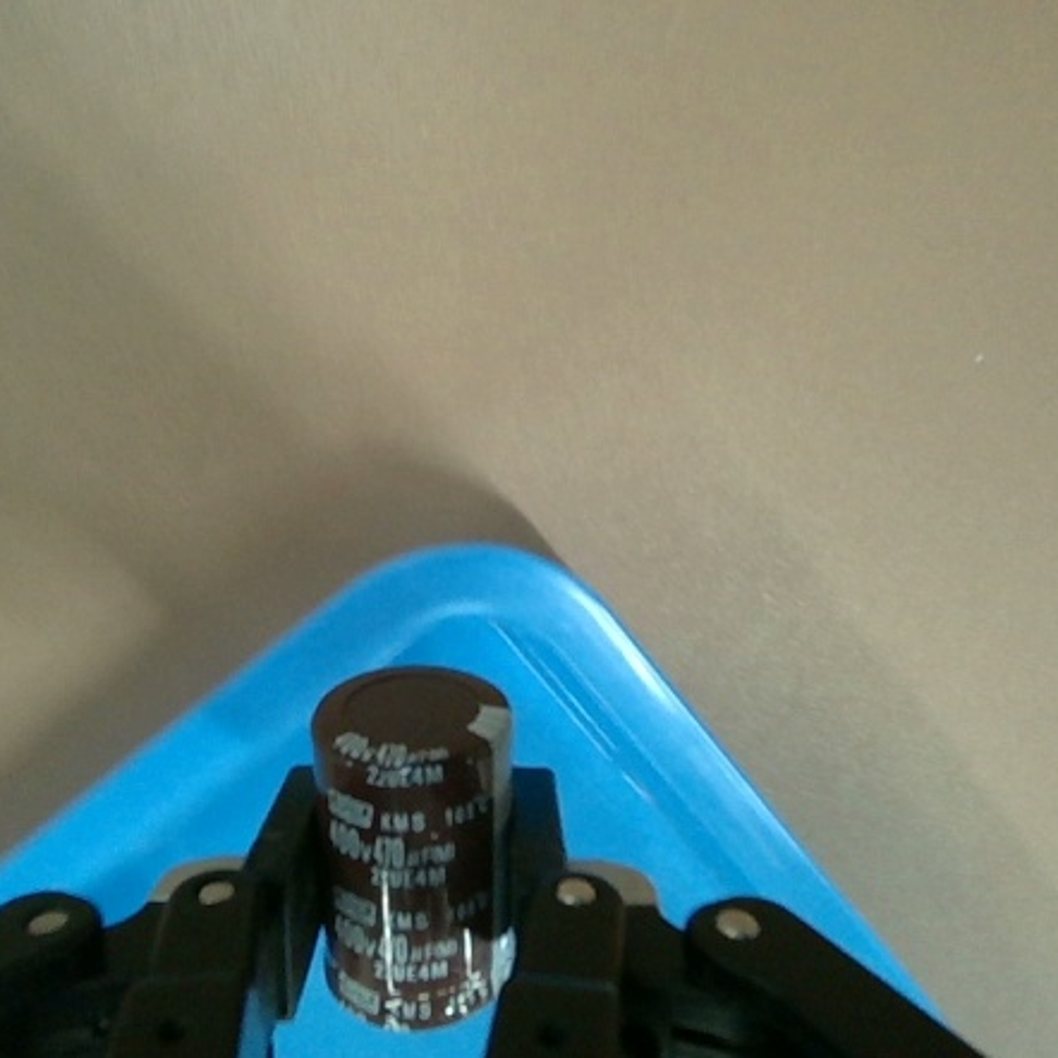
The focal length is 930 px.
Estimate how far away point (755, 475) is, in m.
0.213
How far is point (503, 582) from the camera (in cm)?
18.1
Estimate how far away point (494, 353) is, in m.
0.203
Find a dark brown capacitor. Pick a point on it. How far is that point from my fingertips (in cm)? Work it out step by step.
Where the fingertips would meet: pixel (418, 854), depth ~ 16.4 cm
Dark brown capacitor: pixel (412, 743), depth ~ 12.4 cm
Forward = object depth - fingertip depth = 12.4 - 16.4 = -4.0 cm
Right of the fingertips ~ 0.2 cm
Down from the fingertips ~ -3.0 cm
Total distance = sqrt(forward**2 + right**2 + down**2) = sqrt((-4.0)**2 + 0.2**2 + (-3.0)**2) = 5.0 cm
